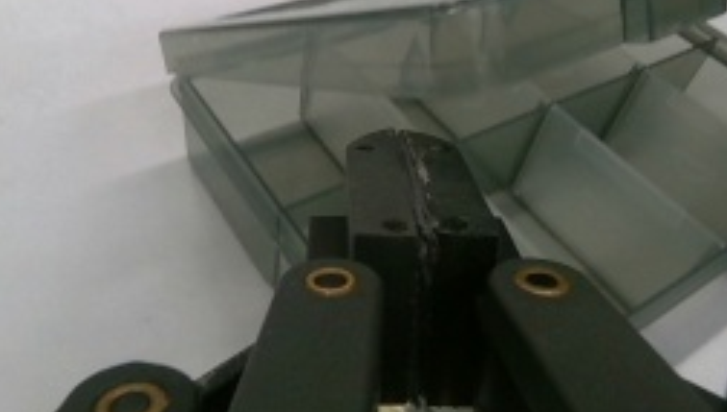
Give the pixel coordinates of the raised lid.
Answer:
(413, 56)

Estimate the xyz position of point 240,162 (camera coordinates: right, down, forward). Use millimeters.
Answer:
(-32, -11, 161)

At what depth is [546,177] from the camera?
0.204 metres

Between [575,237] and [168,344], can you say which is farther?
[575,237]

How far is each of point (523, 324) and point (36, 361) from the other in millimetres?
138

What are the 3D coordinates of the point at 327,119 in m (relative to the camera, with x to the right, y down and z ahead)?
(-0.013, -0.031, 0.220)

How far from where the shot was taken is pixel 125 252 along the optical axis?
0.603 ft

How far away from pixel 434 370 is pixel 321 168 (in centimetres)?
13.8

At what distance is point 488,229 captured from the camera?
0.083m

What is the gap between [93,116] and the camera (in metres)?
0.218

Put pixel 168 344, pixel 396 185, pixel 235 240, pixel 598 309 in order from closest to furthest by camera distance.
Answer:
pixel 598 309, pixel 396 185, pixel 168 344, pixel 235 240

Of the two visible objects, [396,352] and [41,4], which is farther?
[41,4]

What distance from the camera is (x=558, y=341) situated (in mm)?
66

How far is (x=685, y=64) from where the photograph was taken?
0.778 ft

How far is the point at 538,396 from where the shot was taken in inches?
2.51

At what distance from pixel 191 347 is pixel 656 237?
0.434 feet

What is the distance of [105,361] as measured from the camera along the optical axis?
16.2 cm

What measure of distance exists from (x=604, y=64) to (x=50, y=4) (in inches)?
8.89
